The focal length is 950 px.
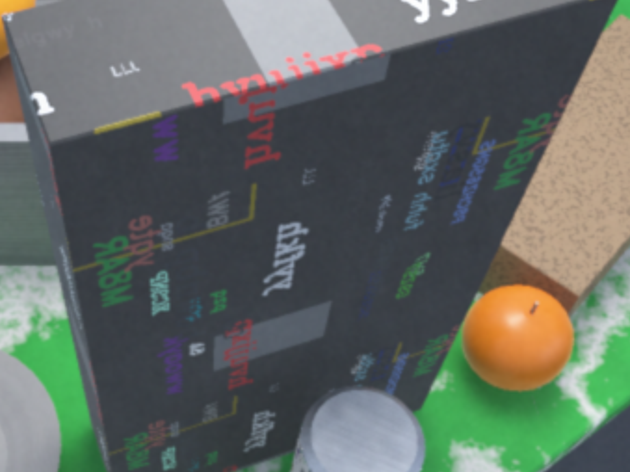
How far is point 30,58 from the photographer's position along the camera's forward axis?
28.0cm

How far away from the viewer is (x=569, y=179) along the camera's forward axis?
0.612 meters

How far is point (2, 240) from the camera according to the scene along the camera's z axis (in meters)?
0.570

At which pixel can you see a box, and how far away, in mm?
(294, 168), 321 mm

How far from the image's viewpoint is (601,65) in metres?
0.672
